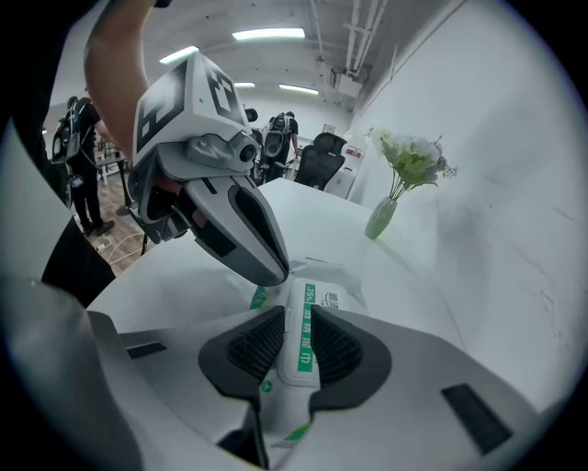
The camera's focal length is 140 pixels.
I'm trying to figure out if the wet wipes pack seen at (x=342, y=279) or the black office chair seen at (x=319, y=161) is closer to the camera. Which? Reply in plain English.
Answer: the wet wipes pack
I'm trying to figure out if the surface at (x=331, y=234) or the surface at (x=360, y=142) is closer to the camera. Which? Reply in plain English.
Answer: the surface at (x=331, y=234)
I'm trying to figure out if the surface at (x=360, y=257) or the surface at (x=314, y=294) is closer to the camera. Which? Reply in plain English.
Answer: the surface at (x=314, y=294)
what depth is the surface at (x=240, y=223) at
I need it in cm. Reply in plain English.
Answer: 11.3 centimetres or so.
